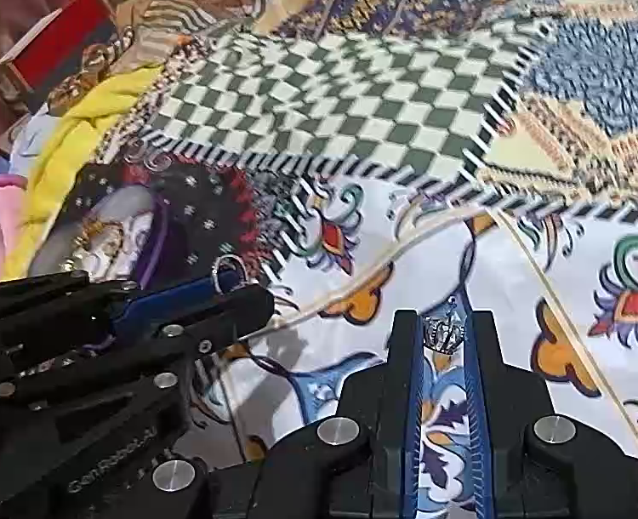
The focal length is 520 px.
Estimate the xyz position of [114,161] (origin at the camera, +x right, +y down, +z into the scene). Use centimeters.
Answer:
(-15.6, -6.8, 37.1)

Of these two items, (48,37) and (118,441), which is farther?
(48,37)

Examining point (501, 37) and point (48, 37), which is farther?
point (48, 37)

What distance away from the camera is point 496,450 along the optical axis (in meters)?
0.08

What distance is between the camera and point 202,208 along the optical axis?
0.31 metres

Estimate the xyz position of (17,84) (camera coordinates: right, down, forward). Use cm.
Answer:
(-75.5, -38.3, 107.5)

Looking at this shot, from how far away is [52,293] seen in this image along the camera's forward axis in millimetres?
186

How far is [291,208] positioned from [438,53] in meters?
0.12

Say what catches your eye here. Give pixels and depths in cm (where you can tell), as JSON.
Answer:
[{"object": "box", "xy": [113, 236], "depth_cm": 28.7}, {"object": "small silver crown-shaped ring", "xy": [444, 337]}]

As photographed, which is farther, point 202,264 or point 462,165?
point 202,264

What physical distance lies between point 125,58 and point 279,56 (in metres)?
0.61

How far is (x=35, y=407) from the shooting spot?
128mm

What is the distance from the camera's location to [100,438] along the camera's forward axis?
11.8 centimetres

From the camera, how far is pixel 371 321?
8.93 inches

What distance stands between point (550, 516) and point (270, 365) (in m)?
0.18

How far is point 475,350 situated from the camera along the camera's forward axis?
10.3 centimetres

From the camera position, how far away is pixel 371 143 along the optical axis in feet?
0.84

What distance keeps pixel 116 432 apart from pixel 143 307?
0.226 ft
